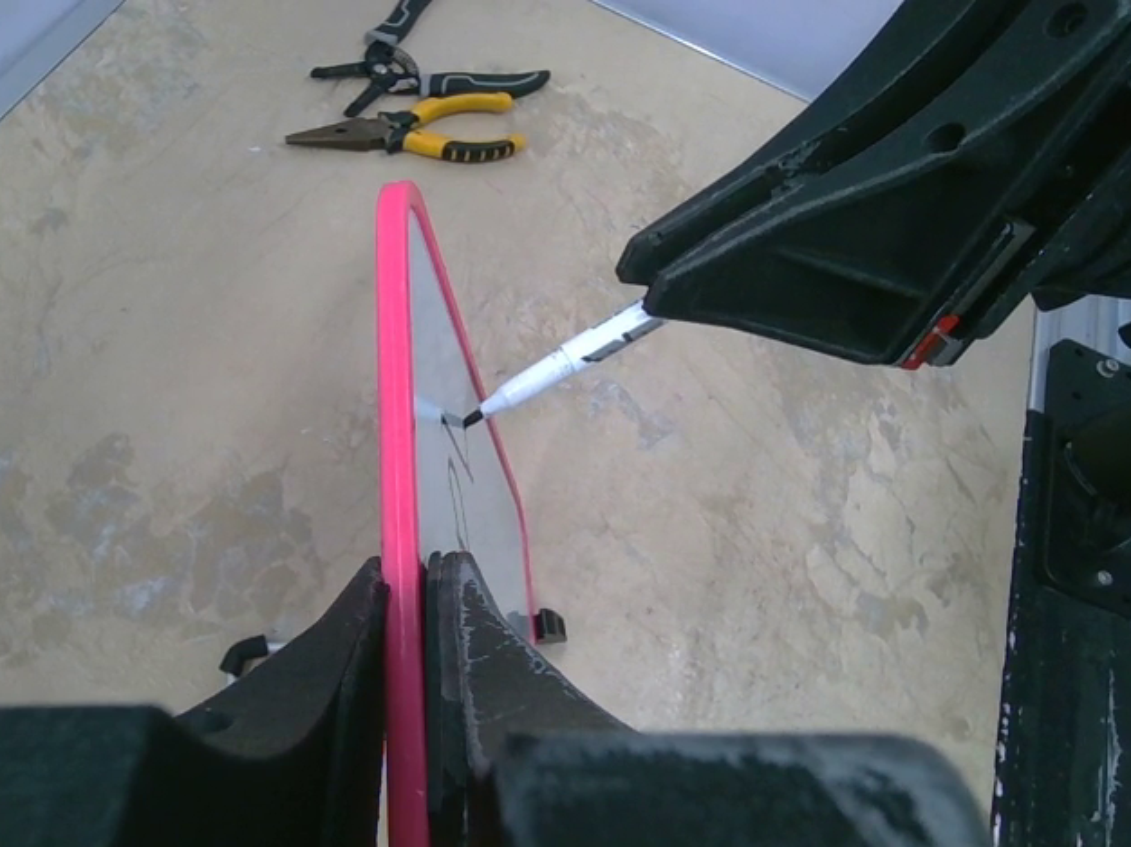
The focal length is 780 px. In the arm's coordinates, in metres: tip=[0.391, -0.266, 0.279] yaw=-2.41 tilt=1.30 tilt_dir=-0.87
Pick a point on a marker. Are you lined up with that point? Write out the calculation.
Marker: at (604, 338)
Spot straight below the gripper: (423, 567)
Gap right in the picture: about 0.052 m
Gap up in the picture: about 0.079 m
Picture right, in the arm's axes = (cos(yaw), sin(yaw)) = (cos(-2.41), sin(-2.41)) = (-0.744, -0.668)
Picture up, in the arm's axes = (-sin(yaw), cos(yaw)) = (0.668, -0.744)
Move = gap right * picture right + gap up * picture up = 0.052 * (-0.744, -0.668) + 0.079 * (0.668, -0.744) = (0.014, -0.094) m
Goal = tip + move = (0.391, -0.266) + (0.014, -0.094) = (0.405, -0.360) m
Length of the move = sqrt(0.014^2 + (-0.094)^2) = 0.095 m
Lined up (within 0.02 m)? 0.095 >= 0.02, so no
